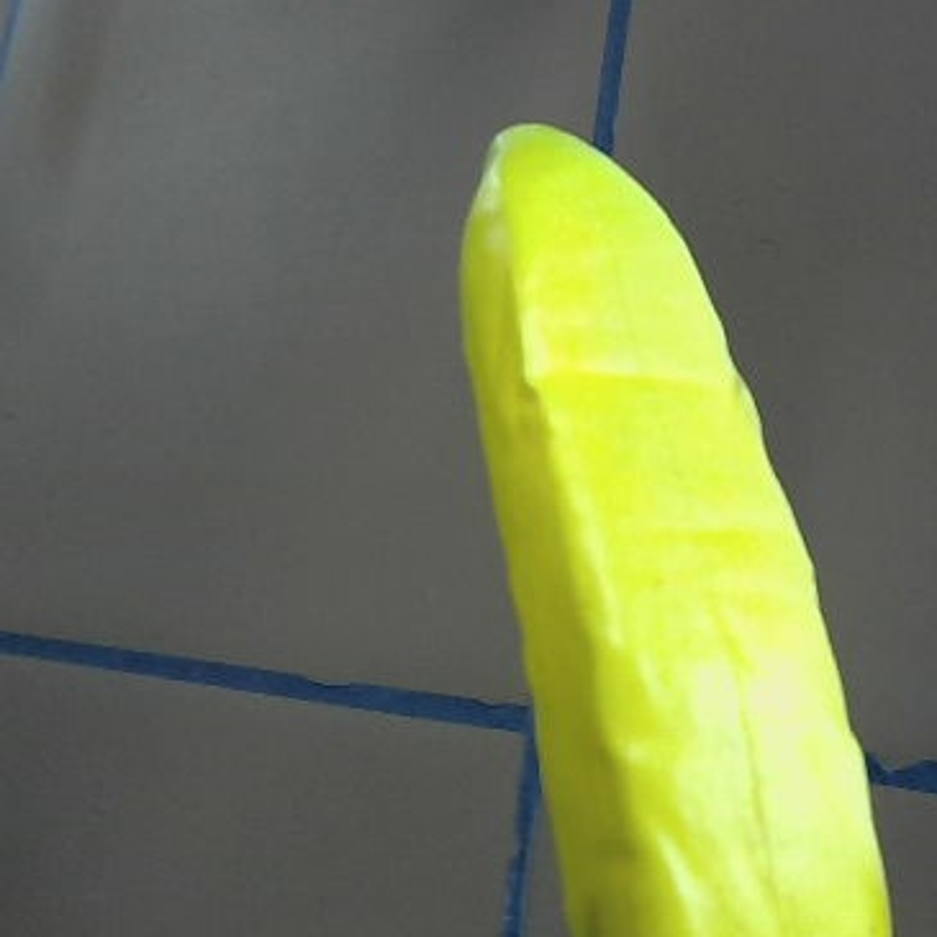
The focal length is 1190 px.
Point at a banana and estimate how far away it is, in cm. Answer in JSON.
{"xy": [704, 776], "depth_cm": 12.6}
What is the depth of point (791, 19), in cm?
46.8
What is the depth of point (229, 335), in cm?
55.2
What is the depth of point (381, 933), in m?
0.442
